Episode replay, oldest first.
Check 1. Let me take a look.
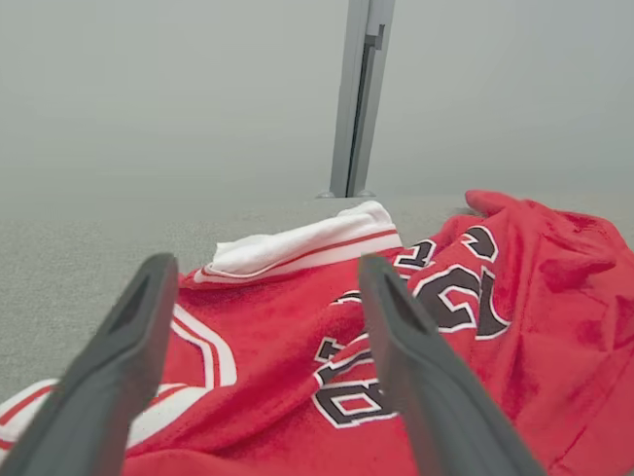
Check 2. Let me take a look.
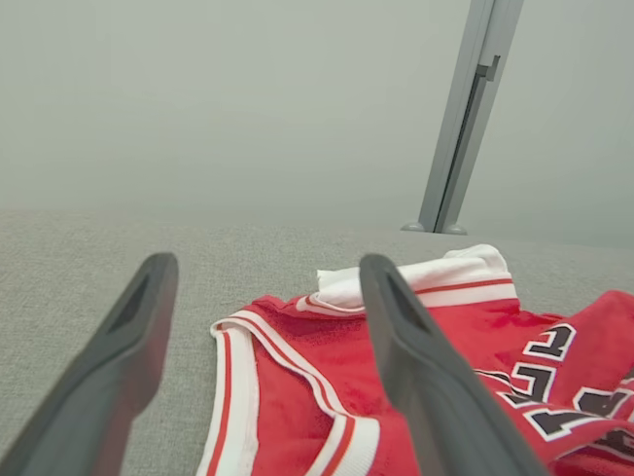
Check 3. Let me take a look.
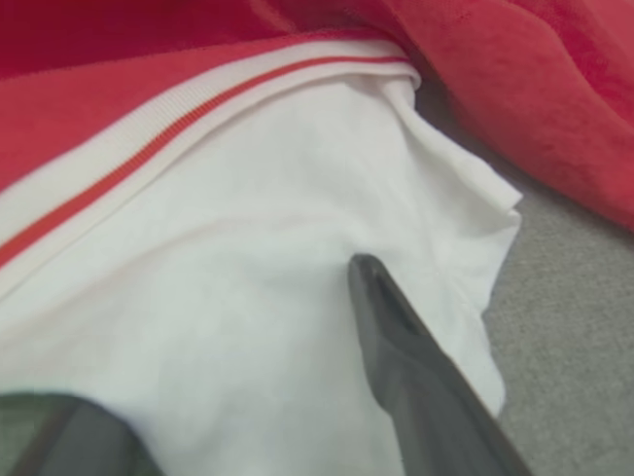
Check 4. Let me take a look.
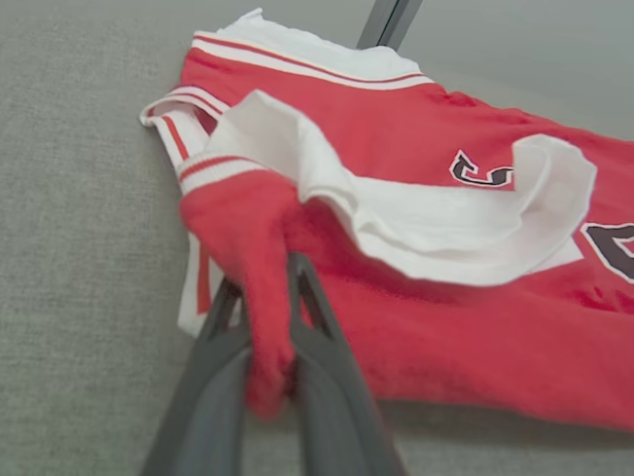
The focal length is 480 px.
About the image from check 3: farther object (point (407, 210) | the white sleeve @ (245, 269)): point (407, 210)
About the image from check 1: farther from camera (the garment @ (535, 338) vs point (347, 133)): point (347, 133)
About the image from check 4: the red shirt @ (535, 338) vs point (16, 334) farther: the red shirt @ (535, 338)
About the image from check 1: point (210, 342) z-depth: 27.1 centimetres
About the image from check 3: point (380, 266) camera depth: 9.9 centimetres
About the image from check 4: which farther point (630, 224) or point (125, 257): point (630, 224)
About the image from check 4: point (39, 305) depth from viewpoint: 14.0 centimetres
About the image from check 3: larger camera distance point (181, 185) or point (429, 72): point (429, 72)
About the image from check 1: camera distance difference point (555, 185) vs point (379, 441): 69.6 centimetres
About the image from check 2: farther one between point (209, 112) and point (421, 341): point (209, 112)
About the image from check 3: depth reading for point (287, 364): 9.7 centimetres
